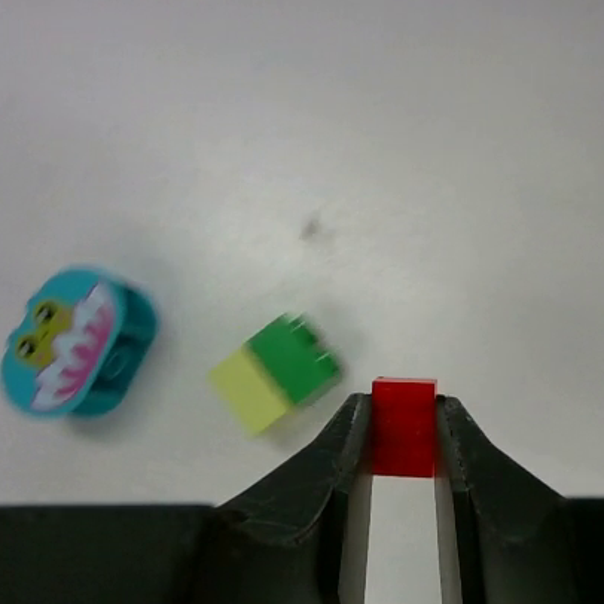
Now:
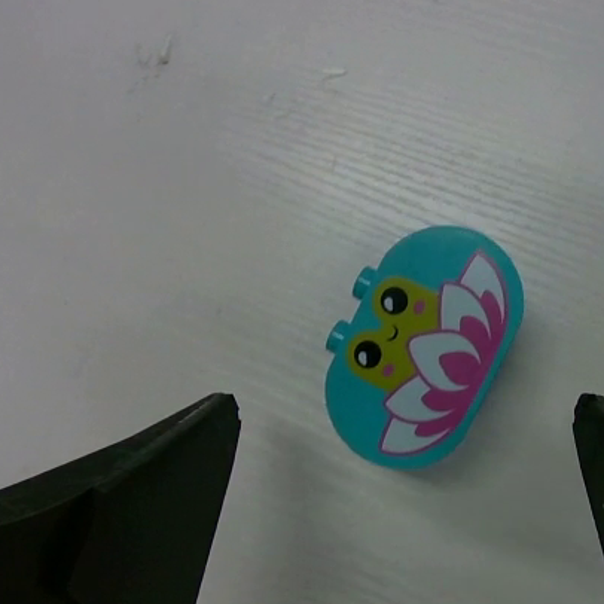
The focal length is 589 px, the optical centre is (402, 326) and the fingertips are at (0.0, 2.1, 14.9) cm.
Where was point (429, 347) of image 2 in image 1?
[65, 341]
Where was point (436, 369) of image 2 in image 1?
[69, 354]
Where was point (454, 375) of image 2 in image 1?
[80, 358]
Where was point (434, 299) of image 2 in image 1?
[70, 311]
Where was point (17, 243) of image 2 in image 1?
out of view
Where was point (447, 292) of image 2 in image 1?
[78, 307]
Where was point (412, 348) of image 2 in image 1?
[55, 342]
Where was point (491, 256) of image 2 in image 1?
[108, 285]
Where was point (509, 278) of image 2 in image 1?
[124, 299]
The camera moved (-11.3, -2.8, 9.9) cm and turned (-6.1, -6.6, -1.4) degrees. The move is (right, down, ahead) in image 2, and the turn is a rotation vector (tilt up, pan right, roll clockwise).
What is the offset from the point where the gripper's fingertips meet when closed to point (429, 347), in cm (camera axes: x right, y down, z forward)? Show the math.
Same point in image 1: (65, 341)
Lens distortion: small
With the camera's turn undone = (65, 341) rotated by (6.1, 6.6, 1.4) degrees = (149, 272)
Shift in x = 149 − 429 = -280 px
Pixels from centre = 149 − 402 = -253 px
Depth = (focal length × move right − pixels from centre × move ahead) ÷ shift = (589 × (-11.3) − (-253) × 9.9) ÷ (-280) = (-6655.7 − (-2504.7)) ÷ (-280) = -4151 ÷ (-280) = 14.8 cm
Right of the camera = (x − centre x) × depth ÷ focal length = (429 − 402) × 14.8 ÷ 589 = 0.7 cm
Down from the camera = (y − centre y) × depth ÷ focal length = (347 − 326) × 14.8 ÷ 589 = 0.5 cm
Offset = (right, down, depth) − fingertips = (0.7, 0.5, 14.8) − (0.0, 2.1, 14.9) = (0.7, -1.6, -0.1) cm
Is that point where the fingertips would close? maybe
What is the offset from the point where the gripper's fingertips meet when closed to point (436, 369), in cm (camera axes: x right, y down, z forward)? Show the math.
Same point in image 1: (69, 354)
Lens distortion: small
With the camera's turn undone = (69, 354) rotated by (6.1, 6.6, 1.4) degrees = (153, 284)
Shift in x = 153 − 436 = -283 px
Pixels from centre = 153 − 402 = -249 px
Depth = (focal length × move right − pixels from centre × move ahead) ÷ shift = (589 × (-11.3) − (-249) × 9.9) ÷ (-283) = (-6655.7 − (-2465.1)) ÷ (-283) = -4190.6 ÷ (-283) = 14.8 cm
Right of the camera = (x − centre x) × depth ÷ focal length = (436 − 402) × 14.8 ÷ 589 = 0.9 cm
Down from the camera = (y − centre y) × depth ÷ focal length = (369 − 326) × 14.8 ÷ 589 = 1.1 cm
Offset = (right, down, depth) − fingertips = (0.9, 1.1, 14.8) − (0.0, 2.1, 14.9) = (0.9, -1.0, -0.1) cm
Is that point where the fingertips would close? maybe
